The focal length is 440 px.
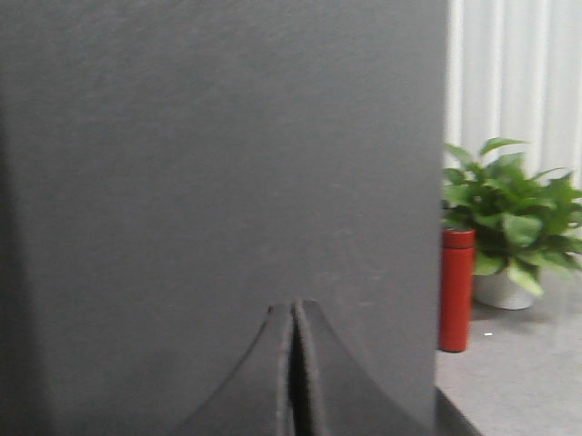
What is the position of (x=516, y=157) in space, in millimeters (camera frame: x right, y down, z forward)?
(464, -107, 937)

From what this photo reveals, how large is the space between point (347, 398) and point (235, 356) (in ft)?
0.742

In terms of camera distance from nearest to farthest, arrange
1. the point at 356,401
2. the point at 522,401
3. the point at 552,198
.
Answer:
the point at 356,401 < the point at 522,401 < the point at 552,198

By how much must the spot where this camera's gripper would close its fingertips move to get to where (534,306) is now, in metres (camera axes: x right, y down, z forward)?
(0.493, 0.170, 0.809)

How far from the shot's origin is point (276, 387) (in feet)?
0.244

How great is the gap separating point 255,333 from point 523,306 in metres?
0.801

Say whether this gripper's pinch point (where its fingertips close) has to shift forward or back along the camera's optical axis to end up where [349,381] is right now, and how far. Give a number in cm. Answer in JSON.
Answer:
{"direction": "back", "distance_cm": 4.0}

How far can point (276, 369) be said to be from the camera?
8.1 centimetres

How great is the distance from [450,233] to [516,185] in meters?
0.245

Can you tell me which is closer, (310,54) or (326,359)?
(326,359)

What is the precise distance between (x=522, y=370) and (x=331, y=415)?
76.4cm

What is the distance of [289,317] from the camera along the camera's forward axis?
0.337 feet

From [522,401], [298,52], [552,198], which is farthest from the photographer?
[552,198]

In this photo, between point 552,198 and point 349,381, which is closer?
point 349,381

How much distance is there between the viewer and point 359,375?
3.13 inches

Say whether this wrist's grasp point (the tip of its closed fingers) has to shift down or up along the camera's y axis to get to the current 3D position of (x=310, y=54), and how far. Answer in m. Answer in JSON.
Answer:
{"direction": "up", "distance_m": 0.135}

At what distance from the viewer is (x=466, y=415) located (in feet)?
1.963

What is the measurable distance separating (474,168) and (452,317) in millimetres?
349

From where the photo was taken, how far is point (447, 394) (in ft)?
2.115

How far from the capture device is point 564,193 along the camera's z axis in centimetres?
84.3

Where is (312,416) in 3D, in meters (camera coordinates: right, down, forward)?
(0.003, 0.032, 0.069)

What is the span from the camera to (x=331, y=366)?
0.081 m

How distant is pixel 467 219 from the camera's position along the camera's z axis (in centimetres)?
89.1

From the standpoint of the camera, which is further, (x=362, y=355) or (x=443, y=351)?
(x=443, y=351)

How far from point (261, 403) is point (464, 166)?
96.6 cm

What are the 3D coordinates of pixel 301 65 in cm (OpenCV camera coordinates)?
(0.5, -9.5, 29.6)

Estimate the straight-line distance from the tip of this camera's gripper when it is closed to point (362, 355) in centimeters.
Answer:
28.7
